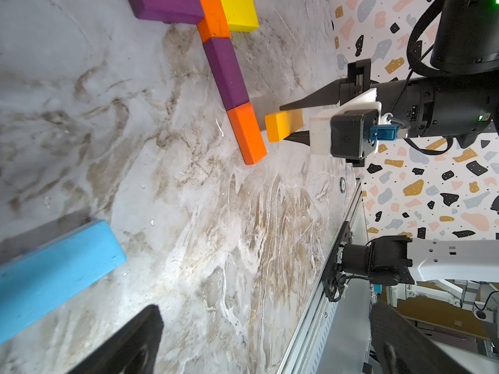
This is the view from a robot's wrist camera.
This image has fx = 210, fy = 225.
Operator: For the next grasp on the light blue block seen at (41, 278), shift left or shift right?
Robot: I'm going with left.
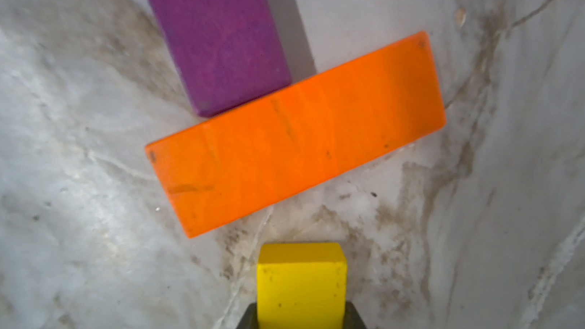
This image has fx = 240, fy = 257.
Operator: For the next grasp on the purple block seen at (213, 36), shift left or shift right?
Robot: I'm going with left.
